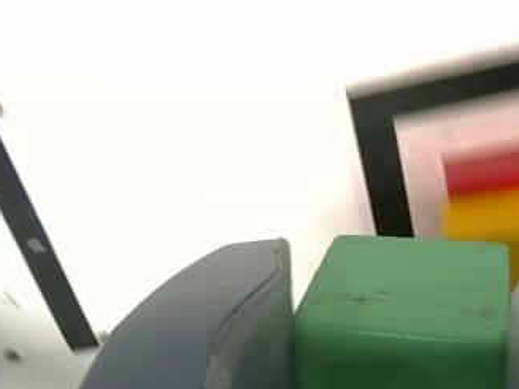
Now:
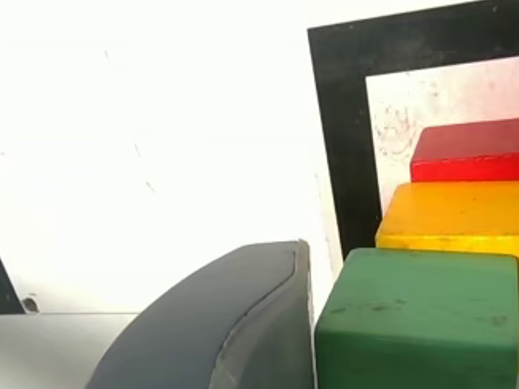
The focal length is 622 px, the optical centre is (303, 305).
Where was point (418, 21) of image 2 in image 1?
[431, 76]
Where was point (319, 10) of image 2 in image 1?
[354, 74]
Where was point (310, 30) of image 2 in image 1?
[347, 89]
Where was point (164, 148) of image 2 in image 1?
[228, 192]
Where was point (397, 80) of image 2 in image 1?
[418, 118]
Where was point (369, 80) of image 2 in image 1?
[395, 120]
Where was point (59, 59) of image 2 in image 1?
[136, 129]
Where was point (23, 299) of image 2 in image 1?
[98, 334]
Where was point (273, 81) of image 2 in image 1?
[319, 131]
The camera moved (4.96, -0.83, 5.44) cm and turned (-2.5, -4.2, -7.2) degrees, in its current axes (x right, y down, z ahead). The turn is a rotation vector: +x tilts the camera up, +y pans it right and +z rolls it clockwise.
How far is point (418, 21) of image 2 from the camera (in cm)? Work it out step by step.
In image 1: (431, 76)
Lens distortion: small
Corrected for the turn = (431, 76) rotated by (2.5, 4.2, 7.2) degrees = (513, 61)
Disparity in x = 513 − 418 = 95 px
Pixels from centre = 513 − 303 = 210 px
Depth = (focal length × move right − pixels from centre × move ahead) ÷ disparity = (622 × 4.96 − 210 × 5.44) ÷ 95 = (3085.12 − 1142.4) ÷ 95 = 1942.72 ÷ 95 = 20.4 cm
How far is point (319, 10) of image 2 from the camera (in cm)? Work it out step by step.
In image 1: (354, 74)
Lens distortion: small
Corrected for the turn = (354, 74) rotated by (2.5, 4.2, 7.2) degrees = (433, 51)
Disparity in x = 433 − 319 = 114 px
Pixels from centre = 433 − 303 = 130 px
Depth = (focal length × move right − pixels from centre × move ahead) ÷ disparity = (622 × 4.96 − 130 × 5.44) ÷ 114 = (3085.12 − 707.2) ÷ 114 = 2377.92 ÷ 114 = 20.9 cm
